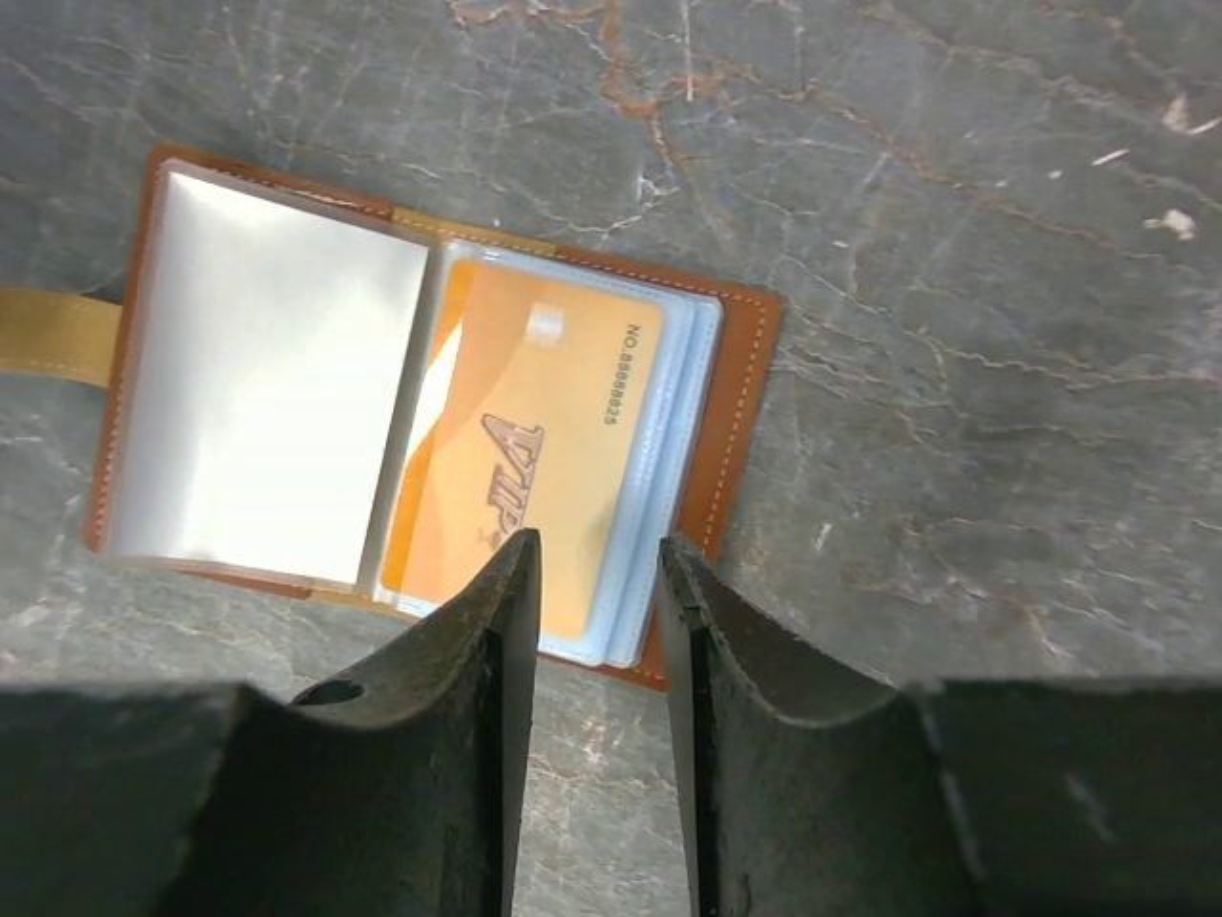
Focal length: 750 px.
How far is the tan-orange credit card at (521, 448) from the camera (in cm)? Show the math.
Actual span ≈ 4.8 cm
Endpoints: (434, 426), (622, 474)
Span in pixels = √((622 - 434)² + (474 - 426)²) = 194 px
Distance from the camera = focal length · actual span / span in pixels = 750 · 4.8 / 194 = 18.6 cm
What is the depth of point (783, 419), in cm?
19.1
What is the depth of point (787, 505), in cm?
19.3
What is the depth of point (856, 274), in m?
0.186
